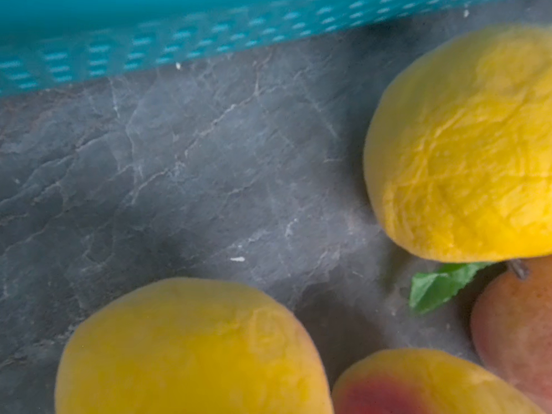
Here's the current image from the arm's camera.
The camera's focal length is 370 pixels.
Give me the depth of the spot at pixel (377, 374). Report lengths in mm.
128 millimetres.

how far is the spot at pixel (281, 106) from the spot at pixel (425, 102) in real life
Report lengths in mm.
52 millimetres.

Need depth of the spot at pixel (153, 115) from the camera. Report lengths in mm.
136 millimetres.

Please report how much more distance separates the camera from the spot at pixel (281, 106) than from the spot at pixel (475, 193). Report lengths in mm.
38 millimetres.

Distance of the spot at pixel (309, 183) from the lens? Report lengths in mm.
160 millimetres.

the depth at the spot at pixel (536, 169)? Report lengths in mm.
114 millimetres.

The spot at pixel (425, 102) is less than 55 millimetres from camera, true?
No.

